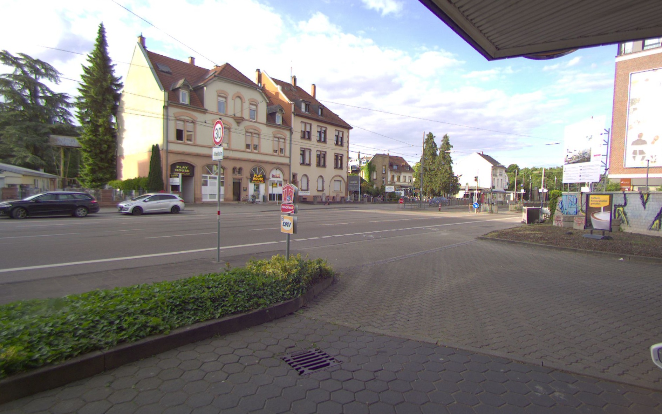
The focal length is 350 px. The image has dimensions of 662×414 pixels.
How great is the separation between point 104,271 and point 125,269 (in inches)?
14.7

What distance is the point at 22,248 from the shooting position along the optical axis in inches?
372

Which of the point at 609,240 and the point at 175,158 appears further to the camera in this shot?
the point at 175,158

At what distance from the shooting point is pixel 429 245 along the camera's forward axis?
11.8 meters

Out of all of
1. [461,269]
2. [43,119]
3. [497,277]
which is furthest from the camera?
[43,119]

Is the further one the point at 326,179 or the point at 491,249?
the point at 326,179

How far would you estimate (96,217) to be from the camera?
63.9 feet

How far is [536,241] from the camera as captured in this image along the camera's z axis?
1111 cm

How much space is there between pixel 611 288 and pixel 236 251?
8.28 m

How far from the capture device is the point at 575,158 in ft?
58.9

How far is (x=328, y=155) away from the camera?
166 feet

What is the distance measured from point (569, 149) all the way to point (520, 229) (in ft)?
24.3

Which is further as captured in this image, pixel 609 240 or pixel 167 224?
pixel 167 224

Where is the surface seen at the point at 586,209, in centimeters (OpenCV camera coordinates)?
(926, 8, 1245)

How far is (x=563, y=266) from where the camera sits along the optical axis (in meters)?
7.70

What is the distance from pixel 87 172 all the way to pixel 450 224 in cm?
3953

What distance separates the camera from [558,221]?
18638 millimetres

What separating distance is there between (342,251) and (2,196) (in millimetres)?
24290

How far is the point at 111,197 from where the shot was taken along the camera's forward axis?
26872 millimetres

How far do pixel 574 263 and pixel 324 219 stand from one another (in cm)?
1388

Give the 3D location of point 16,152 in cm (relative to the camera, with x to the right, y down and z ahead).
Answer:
(-5133, -853, 5672)

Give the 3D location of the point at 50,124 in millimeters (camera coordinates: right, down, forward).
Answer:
(-50692, -14291, 62785)

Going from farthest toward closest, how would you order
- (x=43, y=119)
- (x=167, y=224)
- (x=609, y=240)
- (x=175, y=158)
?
(x=43, y=119) → (x=175, y=158) → (x=167, y=224) → (x=609, y=240)
